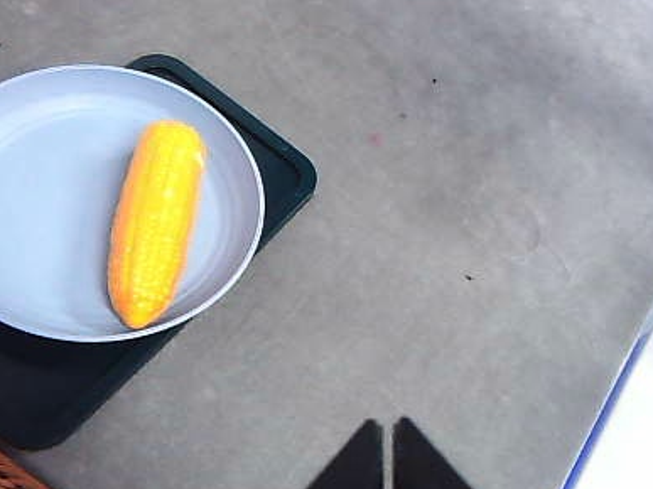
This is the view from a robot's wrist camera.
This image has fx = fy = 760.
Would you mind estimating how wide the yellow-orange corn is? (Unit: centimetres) 4.9 cm
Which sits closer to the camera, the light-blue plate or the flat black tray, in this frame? The flat black tray
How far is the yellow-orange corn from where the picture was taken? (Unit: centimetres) 47.0 cm
